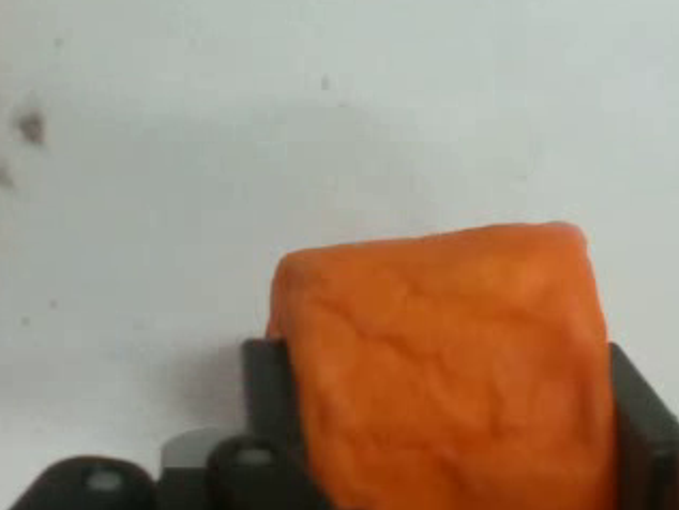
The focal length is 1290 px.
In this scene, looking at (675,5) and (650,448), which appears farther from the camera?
(675,5)

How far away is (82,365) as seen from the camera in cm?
25.0

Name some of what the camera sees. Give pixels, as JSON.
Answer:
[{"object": "chunk", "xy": [453, 399]}]

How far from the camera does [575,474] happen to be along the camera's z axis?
15.8cm

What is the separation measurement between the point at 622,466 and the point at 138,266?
12.0cm

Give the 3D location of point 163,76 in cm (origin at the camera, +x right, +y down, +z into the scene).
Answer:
(-3.5, -3.6, 25.6)

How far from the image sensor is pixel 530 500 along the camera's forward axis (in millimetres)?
158

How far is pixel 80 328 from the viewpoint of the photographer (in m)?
0.250

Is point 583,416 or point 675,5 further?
point 675,5

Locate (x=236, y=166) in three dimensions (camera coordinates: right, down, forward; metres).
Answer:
(-0.020, -0.018, 0.256)

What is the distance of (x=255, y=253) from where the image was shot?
255 mm

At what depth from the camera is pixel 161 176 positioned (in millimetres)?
254

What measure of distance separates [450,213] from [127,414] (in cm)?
7.5

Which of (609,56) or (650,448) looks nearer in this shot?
(650,448)

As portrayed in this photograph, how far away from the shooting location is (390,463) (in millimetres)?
158

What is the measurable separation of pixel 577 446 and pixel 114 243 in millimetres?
121

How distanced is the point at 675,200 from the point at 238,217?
0.087 m

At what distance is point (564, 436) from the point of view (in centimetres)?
15.9
